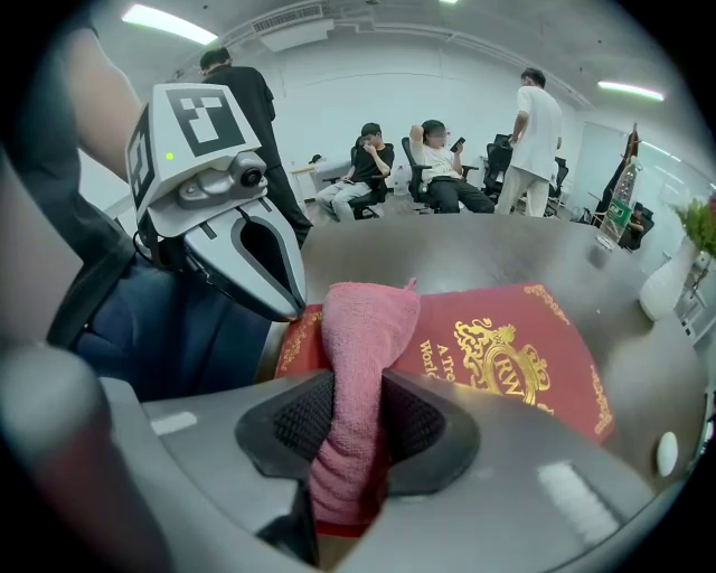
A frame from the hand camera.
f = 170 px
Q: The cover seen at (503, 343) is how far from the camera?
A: 4.2 in
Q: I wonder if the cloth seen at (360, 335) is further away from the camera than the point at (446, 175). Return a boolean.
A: false
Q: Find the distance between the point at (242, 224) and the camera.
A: 4.6 in
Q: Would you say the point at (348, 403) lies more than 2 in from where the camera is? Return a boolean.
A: true
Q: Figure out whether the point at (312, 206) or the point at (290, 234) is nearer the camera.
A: the point at (290, 234)
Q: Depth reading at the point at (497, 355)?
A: 4.0 in
